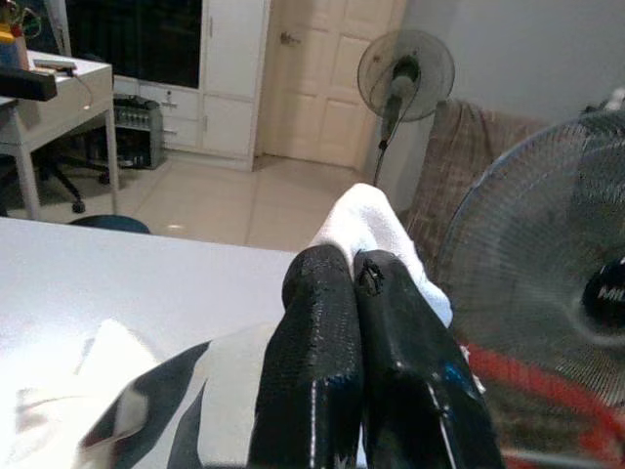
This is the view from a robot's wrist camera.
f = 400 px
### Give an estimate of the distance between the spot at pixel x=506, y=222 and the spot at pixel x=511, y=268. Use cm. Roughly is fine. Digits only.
6

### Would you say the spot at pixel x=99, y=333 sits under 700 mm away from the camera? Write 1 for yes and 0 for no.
1

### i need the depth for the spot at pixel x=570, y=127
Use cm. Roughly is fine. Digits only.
52

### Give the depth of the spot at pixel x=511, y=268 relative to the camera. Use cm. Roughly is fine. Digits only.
54

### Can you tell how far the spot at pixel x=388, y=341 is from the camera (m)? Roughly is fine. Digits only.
0.06

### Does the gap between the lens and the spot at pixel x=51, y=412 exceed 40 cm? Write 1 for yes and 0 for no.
0

